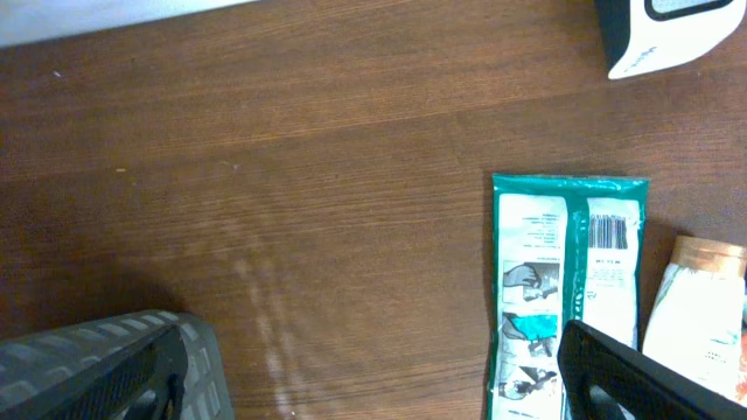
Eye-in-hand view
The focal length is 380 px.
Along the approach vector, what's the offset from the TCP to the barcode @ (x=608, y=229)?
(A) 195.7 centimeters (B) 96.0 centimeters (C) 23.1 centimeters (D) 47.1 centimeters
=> C
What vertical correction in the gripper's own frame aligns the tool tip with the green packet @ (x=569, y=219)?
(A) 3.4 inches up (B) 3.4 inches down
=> B
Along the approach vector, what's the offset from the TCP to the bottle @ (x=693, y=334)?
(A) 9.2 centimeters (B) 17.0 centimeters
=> B
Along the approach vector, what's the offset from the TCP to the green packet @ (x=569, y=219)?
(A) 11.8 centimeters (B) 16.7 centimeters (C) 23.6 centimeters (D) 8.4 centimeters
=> C
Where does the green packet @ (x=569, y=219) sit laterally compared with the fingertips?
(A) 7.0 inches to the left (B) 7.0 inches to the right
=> B
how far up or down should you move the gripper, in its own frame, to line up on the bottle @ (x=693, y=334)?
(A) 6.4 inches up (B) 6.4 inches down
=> B
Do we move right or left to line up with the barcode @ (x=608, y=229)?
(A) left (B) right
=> B
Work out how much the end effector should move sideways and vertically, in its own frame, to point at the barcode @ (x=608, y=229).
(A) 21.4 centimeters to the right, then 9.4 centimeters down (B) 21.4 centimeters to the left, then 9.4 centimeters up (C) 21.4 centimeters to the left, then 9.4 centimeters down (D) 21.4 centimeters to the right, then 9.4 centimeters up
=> A
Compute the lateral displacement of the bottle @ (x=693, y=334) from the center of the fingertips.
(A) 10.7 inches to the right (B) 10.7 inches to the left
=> A
